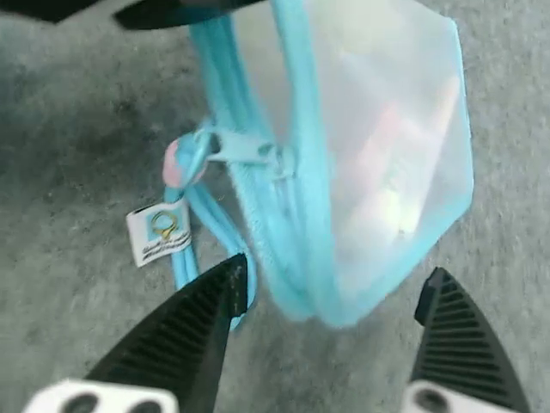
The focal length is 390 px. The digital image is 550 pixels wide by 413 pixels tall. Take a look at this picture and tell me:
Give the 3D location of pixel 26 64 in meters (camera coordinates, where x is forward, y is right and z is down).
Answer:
(0.179, -0.119, -0.066)

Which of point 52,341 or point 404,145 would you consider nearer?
point 52,341

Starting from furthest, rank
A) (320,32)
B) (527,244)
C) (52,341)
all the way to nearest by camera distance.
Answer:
(527,244)
(320,32)
(52,341)

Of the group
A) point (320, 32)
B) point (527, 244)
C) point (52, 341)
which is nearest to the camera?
point (52, 341)

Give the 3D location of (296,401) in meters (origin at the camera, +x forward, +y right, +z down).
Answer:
(0.213, 0.008, 0.107)

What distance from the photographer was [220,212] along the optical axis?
204mm

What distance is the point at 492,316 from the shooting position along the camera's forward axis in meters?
0.273

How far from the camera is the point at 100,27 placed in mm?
192

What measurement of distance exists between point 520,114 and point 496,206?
0.077 meters

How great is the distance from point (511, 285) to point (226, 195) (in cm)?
21.9

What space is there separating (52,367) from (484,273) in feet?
0.868

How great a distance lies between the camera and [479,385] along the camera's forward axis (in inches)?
2.96

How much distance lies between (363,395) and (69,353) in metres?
0.160

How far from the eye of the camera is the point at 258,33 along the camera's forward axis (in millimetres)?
222

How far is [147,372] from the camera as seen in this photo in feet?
0.279

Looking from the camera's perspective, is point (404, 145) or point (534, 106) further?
point (534, 106)

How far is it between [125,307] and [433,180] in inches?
8.13

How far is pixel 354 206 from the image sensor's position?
239 mm

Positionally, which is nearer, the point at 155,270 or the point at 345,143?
the point at 155,270

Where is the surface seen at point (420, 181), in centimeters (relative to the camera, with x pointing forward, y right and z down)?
(26.3, 9.3, -1.7)

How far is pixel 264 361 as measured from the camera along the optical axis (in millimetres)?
208

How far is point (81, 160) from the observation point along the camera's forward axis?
0.603ft

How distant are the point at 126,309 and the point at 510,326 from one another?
258 mm
